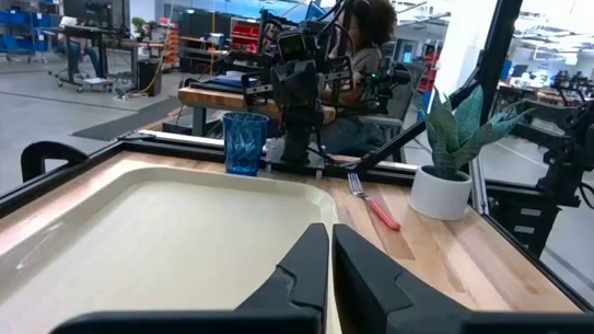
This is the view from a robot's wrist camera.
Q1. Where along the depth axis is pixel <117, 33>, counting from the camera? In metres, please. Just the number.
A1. 5.15

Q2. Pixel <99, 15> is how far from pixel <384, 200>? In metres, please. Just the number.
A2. 5.74

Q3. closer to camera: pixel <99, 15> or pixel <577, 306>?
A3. pixel <577, 306>

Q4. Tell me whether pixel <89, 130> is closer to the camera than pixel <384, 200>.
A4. No

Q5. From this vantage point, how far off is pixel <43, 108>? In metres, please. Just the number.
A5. 4.23

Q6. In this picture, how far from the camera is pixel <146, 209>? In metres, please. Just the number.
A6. 0.52

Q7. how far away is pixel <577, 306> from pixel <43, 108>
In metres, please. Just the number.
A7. 5.14

